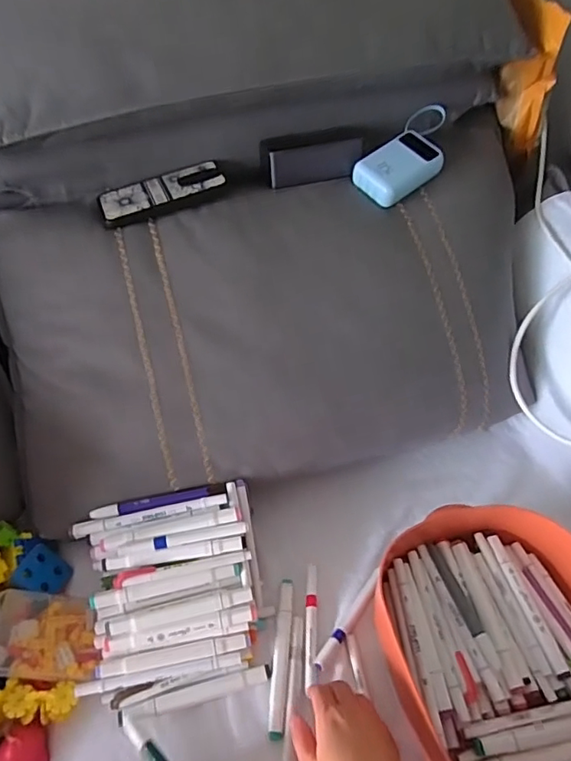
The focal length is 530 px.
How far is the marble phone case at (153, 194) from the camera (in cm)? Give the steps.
Edges: (101, 213), (225, 175)
Real size across the view ≈ 16.2 cm
Size in pixels = √((225 - 101)² + (213 - 175)²) = 130 px
Distance from the camera = focal length · real size / size in pixels = 530 · 16.2 / 130 = 66.0 cm
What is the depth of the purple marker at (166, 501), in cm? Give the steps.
Edges: (89, 515), (226, 486)
Real size across the view ≈ 15.6 cm
Size in pixels = √((226 - 89)² + (515 - 486)²) = 140 px
Distance from the camera = focal length · real size / size in pixels = 530 · 15.6 / 140 = 59.1 cm
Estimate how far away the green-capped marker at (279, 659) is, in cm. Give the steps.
Edges: (288, 580), (274, 740)
Real size across the view ≈ 16.7 cm
Size in pixels = √((288 - 274)² + (740 - 580)²) = 161 px
Distance from the camera = focal length · real size / size in pixels = 530 · 16.7 / 161 = 55.0 cm
